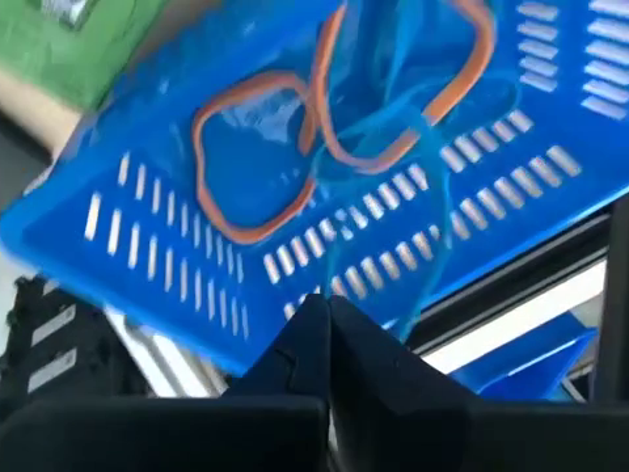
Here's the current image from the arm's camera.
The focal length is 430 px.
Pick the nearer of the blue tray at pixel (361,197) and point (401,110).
Point (401,110).
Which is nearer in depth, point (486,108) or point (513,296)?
Point (486,108).
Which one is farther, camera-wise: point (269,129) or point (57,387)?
Point (57,387).
